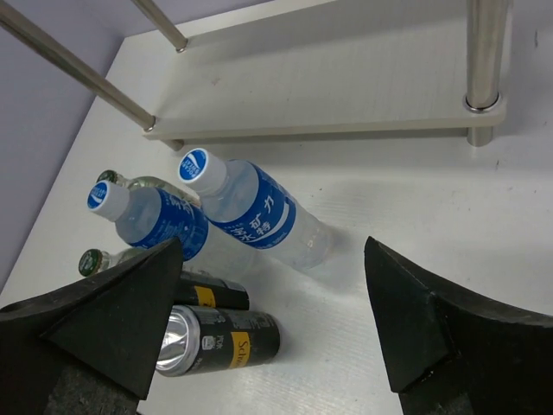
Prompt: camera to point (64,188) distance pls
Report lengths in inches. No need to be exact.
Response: 28 inches

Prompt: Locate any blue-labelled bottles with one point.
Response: (251,212)

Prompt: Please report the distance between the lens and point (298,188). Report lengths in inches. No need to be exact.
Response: 18 inches

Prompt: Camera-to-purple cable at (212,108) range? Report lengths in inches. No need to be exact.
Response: purple cable not visible

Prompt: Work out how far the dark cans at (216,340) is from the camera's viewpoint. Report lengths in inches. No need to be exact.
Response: 11 inches

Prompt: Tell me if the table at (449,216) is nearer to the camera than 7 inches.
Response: nope

